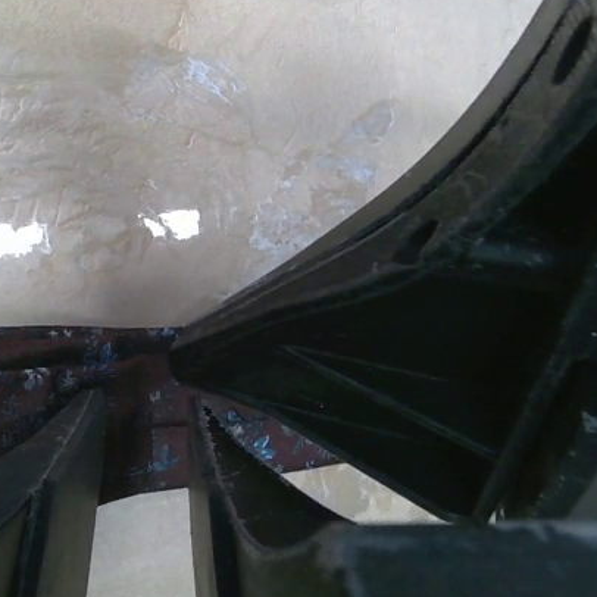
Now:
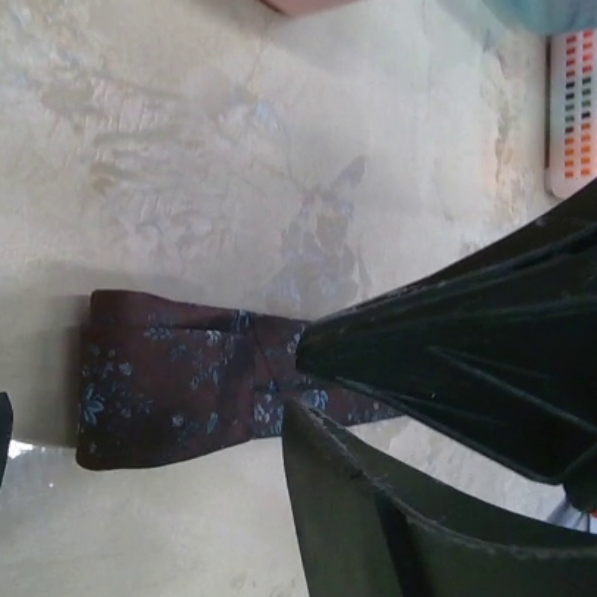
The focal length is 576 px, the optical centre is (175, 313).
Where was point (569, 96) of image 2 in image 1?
out of view
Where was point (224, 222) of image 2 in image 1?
[146, 218]
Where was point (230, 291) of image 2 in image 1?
[165, 303]
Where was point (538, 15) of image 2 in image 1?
out of view
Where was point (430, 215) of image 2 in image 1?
hidden
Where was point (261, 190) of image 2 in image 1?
[206, 169]
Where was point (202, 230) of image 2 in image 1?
[110, 232]
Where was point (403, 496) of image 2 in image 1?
on the gripper
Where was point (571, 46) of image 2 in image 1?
out of view
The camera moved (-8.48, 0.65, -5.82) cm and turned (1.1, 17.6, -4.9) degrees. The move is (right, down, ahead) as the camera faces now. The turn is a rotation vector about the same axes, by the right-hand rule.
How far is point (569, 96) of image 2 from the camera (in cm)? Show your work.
Same point in image 1: out of view, so can't triangulate
Depth by eye ≈ 54.5 cm
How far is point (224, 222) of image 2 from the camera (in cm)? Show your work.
Same point in image 1: (146, 218)
Lens distortion: small
Corrected for the turn = (146, 218) rotated by (-1.1, -17.6, 4.9) degrees = (-31, 214)
Disparity in x = -31 − 224 = -255 px
Pixels from centre = -31 − 175 = -206 px
Depth = (focal length × move right − pixels from centre × move ahead) / disparity = (576 × (-8.48) − (-206) × (-5.82)) / (-255) = (-4884.48 − 1198.92) / (-255) = -6083.4 / (-255) = 23.9 cm
